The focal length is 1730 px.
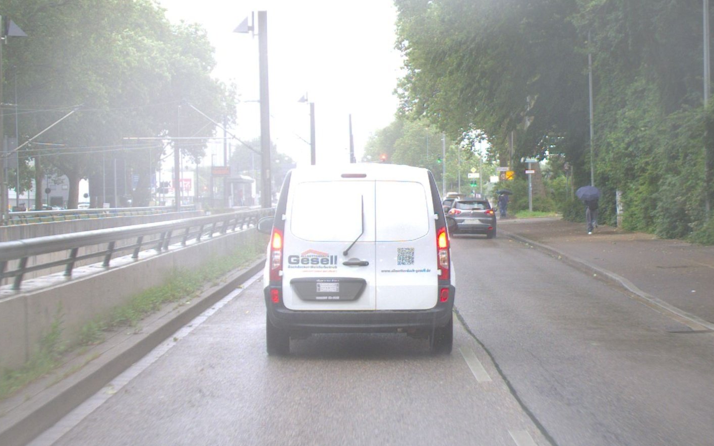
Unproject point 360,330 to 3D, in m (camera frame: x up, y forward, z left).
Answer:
(-0.93, 14.97, -0.03)

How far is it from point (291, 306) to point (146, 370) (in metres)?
1.36

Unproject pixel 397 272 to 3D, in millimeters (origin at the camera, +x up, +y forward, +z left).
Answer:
(-429, 15003, -354)

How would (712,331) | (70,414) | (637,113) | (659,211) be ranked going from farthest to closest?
1. (637,113)
2. (659,211)
3. (712,331)
4. (70,414)

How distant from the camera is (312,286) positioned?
1498 centimetres

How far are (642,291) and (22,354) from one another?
16.4 m

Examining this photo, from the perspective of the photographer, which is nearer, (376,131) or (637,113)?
(376,131)

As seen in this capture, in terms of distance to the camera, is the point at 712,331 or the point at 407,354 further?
the point at 712,331

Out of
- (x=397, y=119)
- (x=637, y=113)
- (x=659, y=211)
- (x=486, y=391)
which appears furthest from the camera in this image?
(x=637, y=113)

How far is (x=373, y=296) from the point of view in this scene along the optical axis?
49.0 ft

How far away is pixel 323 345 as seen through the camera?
15.2m

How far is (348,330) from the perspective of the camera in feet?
49.1

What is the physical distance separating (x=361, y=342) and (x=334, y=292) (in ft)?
1.61

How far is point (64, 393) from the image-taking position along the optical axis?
38.8 ft

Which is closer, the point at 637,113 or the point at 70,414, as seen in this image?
the point at 70,414

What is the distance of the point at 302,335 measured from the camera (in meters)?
15.0

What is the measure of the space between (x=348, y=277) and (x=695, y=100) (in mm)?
37089

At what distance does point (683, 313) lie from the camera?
22297mm

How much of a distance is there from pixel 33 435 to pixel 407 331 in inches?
206

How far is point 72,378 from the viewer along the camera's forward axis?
12.7 m

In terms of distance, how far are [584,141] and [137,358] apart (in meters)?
60.8

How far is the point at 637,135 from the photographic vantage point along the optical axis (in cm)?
6115

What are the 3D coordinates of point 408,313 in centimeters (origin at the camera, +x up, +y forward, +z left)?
(-78, 1500, -45)
